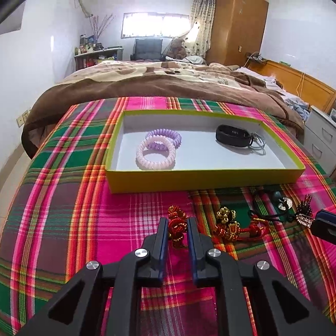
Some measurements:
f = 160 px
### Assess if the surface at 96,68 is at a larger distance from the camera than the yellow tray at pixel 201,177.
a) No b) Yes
b) Yes

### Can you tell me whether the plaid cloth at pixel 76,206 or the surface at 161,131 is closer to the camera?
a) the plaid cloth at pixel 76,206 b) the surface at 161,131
a) the plaid cloth at pixel 76,206

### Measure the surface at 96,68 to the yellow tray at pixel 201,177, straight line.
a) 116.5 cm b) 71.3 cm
a) 116.5 cm

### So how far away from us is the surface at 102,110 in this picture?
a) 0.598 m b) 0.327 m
b) 0.327 m

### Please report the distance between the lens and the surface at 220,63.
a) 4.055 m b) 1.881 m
b) 1.881 m

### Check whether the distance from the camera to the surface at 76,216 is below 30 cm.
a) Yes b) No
a) Yes

